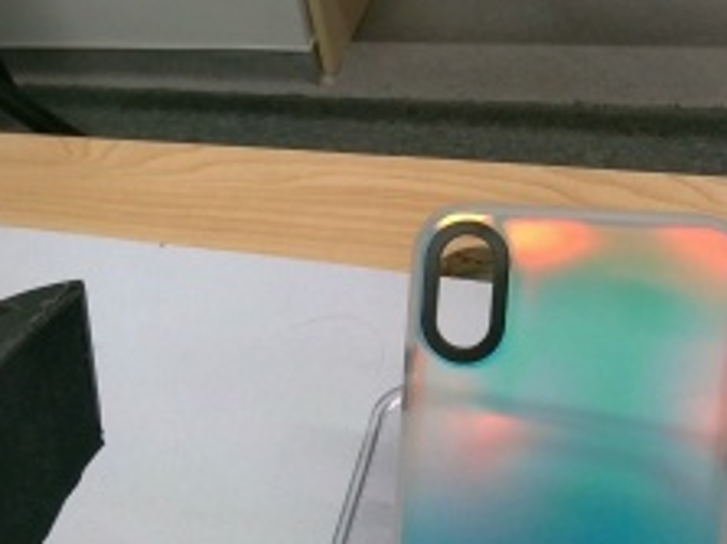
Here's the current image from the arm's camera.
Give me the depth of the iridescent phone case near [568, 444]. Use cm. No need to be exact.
16 cm.

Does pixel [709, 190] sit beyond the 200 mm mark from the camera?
Yes.

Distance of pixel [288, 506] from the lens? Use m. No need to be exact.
0.24 m.

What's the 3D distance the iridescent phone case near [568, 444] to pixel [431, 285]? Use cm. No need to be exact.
5 cm.

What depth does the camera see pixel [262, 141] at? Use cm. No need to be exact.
143 cm.

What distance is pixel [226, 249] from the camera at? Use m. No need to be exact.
0.36 m.

